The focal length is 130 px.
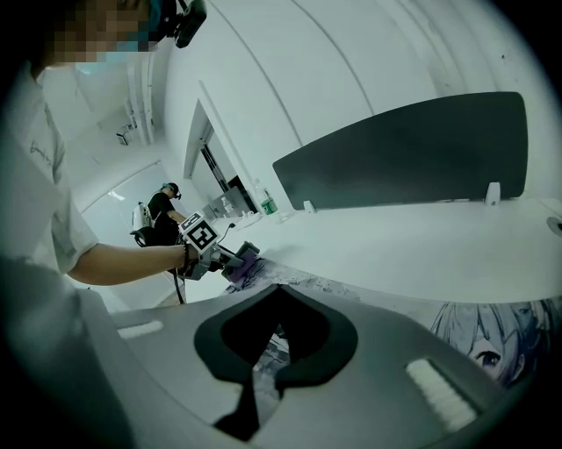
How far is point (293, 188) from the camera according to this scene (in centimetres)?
54.0

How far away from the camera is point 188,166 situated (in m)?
1.89

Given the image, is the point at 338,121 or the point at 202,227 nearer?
the point at 202,227

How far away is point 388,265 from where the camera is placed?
0.20m

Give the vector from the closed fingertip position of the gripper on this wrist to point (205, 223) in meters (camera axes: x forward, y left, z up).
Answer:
(0.179, 0.166, 0.044)

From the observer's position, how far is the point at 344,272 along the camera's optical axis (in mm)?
241

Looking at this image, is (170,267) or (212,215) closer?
(170,267)

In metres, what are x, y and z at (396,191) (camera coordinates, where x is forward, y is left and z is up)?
(0.293, -0.318, 0.077)

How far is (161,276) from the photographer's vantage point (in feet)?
6.61

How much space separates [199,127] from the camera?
108.5cm

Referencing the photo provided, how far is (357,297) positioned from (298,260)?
18.1cm

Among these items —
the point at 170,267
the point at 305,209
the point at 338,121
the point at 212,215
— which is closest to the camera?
the point at 170,267

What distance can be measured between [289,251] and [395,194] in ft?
1.15

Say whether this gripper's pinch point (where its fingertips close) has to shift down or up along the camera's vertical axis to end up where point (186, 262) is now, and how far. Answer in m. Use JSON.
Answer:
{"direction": "down", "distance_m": 0.052}

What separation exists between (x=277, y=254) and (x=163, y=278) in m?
3.06

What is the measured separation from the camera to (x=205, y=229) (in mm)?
285

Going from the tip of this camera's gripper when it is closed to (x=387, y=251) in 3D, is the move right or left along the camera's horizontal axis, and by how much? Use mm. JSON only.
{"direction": "right", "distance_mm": 226}

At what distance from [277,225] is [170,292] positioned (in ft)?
10.19

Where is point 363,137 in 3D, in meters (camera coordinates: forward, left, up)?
(0.272, -0.210, 0.208)

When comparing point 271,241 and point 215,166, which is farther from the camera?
point 215,166

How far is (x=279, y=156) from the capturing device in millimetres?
633

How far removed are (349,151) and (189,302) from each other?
2.310 ft

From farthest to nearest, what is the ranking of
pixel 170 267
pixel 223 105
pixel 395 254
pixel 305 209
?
1. pixel 223 105
2. pixel 305 209
3. pixel 170 267
4. pixel 395 254

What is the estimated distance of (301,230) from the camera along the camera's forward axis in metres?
0.47

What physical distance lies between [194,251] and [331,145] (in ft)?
1.51

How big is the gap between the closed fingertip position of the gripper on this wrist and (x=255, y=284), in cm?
25.7

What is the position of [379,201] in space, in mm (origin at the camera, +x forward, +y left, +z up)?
(343, -297, 55)
